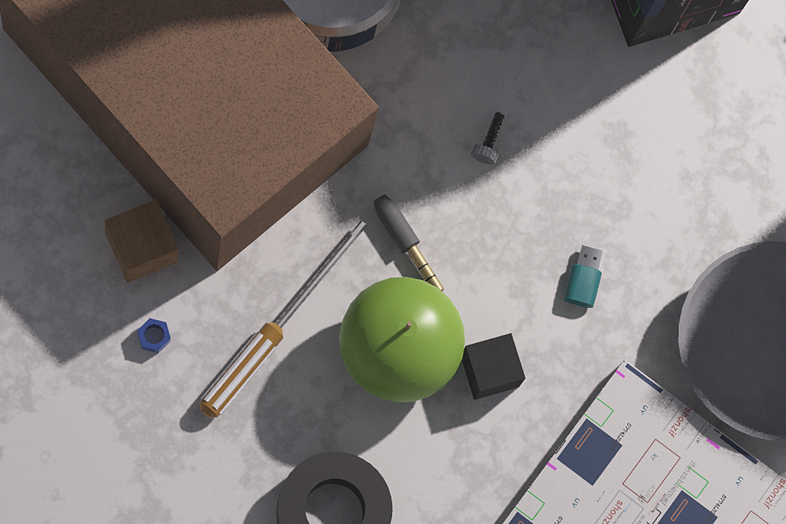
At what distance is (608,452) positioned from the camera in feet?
4.641

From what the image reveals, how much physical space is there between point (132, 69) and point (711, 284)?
338mm

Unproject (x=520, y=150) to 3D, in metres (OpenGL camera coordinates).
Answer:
(0.071, 0.062, -1.466)

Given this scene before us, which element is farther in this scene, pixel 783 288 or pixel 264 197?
pixel 783 288

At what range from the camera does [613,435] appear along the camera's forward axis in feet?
4.649

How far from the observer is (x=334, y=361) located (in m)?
1.428

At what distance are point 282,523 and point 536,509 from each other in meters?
0.136

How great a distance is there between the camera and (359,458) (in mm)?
1398

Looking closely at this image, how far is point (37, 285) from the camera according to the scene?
1423mm

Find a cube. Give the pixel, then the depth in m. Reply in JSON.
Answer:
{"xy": [493, 366], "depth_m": 1.409}

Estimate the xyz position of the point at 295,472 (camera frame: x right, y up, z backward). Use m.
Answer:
(-0.052, -0.112, -1.393)

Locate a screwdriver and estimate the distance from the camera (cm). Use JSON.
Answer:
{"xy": [264, 343], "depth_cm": 141.3}

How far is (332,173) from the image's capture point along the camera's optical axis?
4.744 feet

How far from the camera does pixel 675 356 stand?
1446 millimetres

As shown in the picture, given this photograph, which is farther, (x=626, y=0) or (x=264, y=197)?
(x=626, y=0)

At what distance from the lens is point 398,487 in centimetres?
141.5

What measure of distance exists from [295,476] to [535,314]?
0.164 meters

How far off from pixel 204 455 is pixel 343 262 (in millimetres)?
131
